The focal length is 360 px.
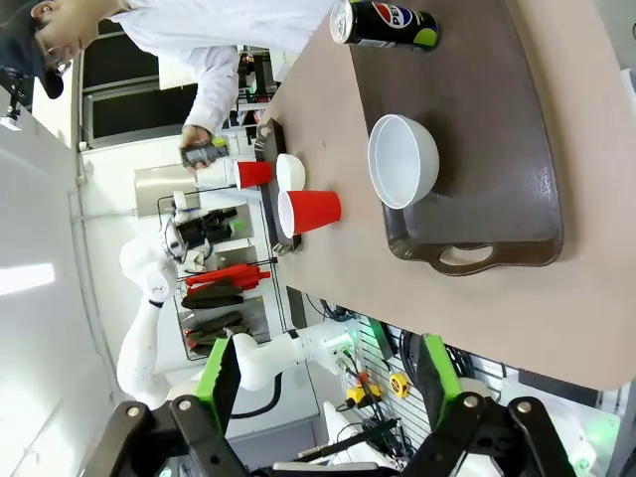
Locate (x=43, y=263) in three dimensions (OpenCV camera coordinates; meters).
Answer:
(-2.839, 0.177, 2.887)

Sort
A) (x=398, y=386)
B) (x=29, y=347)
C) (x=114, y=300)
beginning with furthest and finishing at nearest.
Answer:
(x=114, y=300), (x=29, y=347), (x=398, y=386)

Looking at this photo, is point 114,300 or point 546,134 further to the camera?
point 114,300

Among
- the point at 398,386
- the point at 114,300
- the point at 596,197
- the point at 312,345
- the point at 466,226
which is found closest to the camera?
the point at 596,197

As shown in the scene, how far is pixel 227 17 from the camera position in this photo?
0.65 m

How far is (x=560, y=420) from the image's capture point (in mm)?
399

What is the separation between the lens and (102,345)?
3.90 meters

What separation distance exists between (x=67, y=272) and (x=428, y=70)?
430.3 cm

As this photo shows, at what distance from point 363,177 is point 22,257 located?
3.44 m

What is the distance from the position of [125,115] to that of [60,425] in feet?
12.47

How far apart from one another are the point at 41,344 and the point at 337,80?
3521mm

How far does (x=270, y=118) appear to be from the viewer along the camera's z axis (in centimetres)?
100.1

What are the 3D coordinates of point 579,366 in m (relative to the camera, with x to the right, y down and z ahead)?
(0.243, 0.113, 0.267)

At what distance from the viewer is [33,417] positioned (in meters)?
2.08

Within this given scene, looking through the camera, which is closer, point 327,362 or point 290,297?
point 327,362

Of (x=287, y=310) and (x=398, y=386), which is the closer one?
(x=398, y=386)

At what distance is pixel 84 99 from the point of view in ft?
12.71

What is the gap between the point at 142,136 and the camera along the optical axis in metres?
4.17

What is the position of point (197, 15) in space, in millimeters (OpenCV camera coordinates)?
(-269, -494, 629)

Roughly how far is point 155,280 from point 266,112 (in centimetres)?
63.0

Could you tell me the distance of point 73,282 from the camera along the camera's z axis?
3507 millimetres

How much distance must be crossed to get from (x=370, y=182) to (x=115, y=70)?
16.527ft

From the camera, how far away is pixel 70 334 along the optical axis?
3182 millimetres
